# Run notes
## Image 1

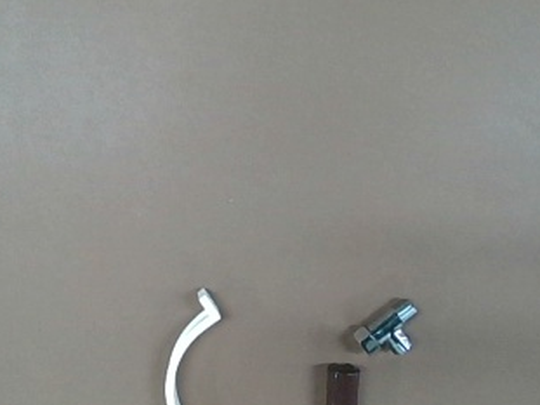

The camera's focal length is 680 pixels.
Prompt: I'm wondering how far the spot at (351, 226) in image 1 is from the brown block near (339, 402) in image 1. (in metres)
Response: 0.156

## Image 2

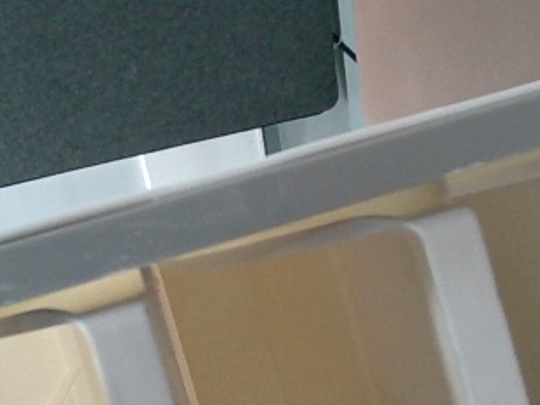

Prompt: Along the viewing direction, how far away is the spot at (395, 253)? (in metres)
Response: 0.154

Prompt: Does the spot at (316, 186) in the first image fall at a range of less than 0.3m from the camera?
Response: Nope.

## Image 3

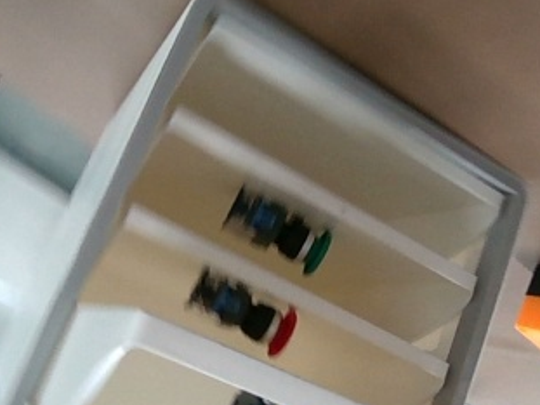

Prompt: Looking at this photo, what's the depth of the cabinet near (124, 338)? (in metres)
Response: 0.276

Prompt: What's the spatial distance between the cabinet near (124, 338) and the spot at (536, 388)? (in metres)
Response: 0.965

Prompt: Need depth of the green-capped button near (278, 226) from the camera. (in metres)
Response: 0.493

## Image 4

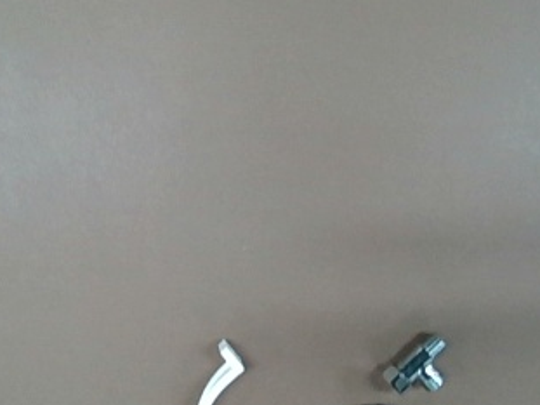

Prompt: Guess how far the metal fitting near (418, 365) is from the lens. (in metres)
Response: 0.573

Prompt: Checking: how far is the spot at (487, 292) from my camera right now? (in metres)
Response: 0.594

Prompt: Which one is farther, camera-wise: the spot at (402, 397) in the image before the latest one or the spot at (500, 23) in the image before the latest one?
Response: spot at (402, 397) in the image before the latest one

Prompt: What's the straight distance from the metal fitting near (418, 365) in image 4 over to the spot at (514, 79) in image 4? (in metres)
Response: 0.257

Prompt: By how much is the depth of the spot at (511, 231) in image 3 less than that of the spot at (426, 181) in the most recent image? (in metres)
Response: 0.090

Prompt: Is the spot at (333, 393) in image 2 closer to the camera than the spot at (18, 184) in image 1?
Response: Yep.

